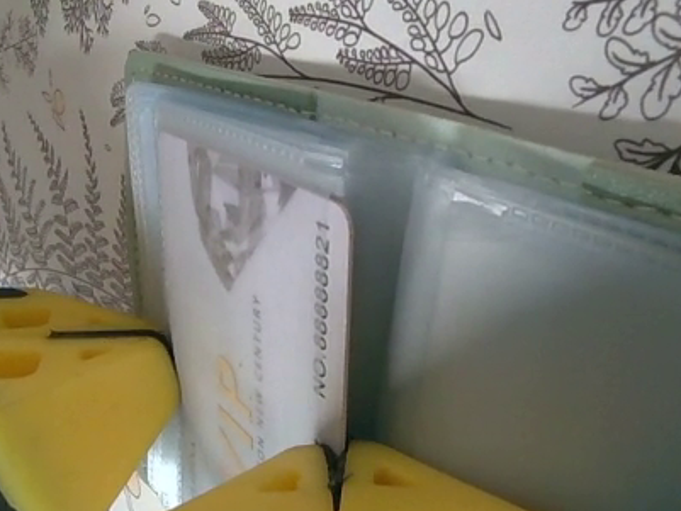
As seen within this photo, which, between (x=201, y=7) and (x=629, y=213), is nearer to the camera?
(x=629, y=213)

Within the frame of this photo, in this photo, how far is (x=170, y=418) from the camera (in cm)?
13.6

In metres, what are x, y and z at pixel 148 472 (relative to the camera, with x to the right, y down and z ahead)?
(-0.048, 0.055, 0.168)

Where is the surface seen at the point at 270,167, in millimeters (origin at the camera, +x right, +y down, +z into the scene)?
(-10, -13, 96)

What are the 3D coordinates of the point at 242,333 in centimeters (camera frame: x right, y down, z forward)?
(-1.6, 1.3, 11.0)

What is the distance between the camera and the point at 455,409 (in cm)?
8.4

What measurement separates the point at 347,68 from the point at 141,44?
6.6 cm

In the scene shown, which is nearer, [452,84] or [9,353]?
[452,84]

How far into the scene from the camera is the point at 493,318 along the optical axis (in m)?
0.077

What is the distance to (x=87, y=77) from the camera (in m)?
0.166

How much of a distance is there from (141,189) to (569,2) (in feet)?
0.319

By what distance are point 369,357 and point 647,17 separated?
2.14 inches

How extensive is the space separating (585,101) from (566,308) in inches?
0.87

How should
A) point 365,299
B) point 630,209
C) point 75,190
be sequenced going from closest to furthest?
point 630,209 < point 365,299 < point 75,190

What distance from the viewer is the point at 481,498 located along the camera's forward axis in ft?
0.249

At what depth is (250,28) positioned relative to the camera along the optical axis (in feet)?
0.368

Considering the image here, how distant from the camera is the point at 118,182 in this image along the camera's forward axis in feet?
0.532

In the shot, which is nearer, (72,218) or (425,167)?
(425,167)

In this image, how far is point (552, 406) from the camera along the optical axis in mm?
74

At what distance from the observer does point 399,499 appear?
2.99 inches

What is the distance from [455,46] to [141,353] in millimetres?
83

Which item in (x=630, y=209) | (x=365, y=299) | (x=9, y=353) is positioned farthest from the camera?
(x=9, y=353)
